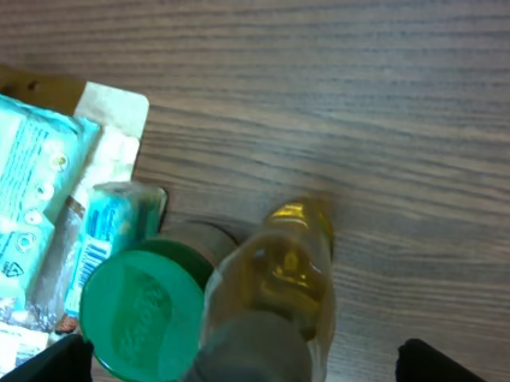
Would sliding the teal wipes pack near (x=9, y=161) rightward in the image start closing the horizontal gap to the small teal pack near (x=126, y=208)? yes
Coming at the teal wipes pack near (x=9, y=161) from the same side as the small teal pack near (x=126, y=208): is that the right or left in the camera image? right
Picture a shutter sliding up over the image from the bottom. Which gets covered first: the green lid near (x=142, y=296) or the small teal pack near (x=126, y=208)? the green lid
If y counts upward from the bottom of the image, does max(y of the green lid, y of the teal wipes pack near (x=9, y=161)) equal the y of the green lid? no
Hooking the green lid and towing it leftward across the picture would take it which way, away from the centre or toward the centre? away from the centre
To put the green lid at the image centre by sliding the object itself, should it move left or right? right
